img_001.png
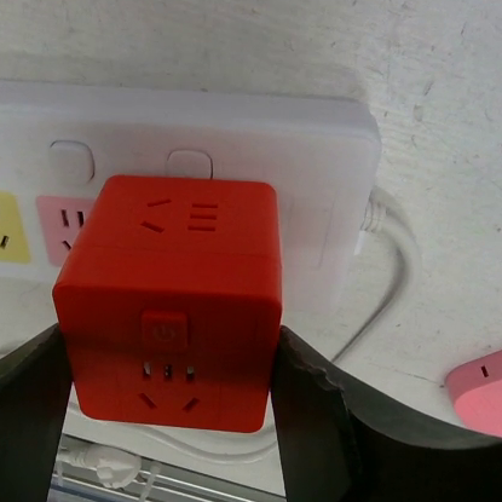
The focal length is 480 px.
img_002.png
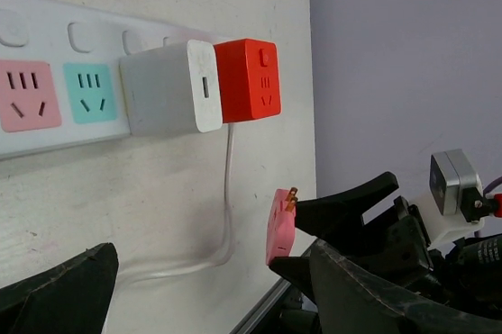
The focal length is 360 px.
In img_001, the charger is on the left.
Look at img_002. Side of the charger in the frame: left.
